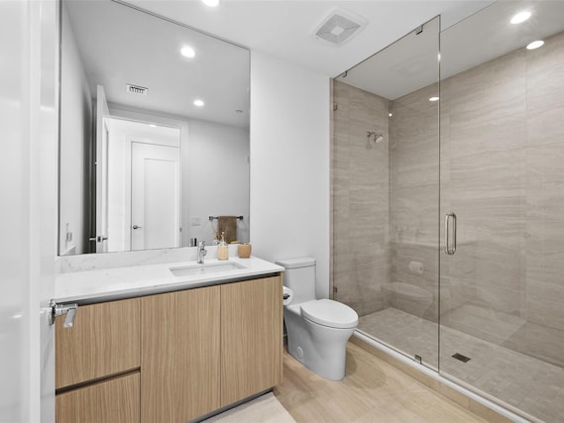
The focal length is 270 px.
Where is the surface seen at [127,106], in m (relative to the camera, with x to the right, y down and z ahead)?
(-1.01, -0.69, 1.83)

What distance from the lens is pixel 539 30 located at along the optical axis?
1716 millimetres

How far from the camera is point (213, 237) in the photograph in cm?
213

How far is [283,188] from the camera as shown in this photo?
7.95 feet

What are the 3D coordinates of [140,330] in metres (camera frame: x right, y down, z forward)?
(-0.67, 0.56, 1.33)

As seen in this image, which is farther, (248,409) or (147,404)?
(248,409)

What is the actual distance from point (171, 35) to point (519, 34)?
2.37 metres

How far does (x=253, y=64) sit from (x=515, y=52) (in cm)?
192

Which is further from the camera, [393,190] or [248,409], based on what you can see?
[393,190]

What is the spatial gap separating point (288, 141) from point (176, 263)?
136 centimetres

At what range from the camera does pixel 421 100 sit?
2.34 m

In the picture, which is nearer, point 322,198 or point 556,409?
point 556,409

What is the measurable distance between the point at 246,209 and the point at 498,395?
204cm

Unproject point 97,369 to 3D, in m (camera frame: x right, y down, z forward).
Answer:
(-0.81, 0.69, 1.24)

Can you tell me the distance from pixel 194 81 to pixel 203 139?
42 centimetres

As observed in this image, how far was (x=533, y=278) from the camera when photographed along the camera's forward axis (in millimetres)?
1889

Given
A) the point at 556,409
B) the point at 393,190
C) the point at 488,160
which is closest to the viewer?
the point at 556,409

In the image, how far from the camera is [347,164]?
2697 millimetres

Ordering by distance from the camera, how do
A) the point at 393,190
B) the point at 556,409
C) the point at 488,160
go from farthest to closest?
the point at 393,190 → the point at 488,160 → the point at 556,409

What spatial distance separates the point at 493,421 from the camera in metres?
1.49

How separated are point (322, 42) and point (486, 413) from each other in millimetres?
2694

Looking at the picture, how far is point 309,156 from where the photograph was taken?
2570 mm

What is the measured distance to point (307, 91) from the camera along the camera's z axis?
2.57 m
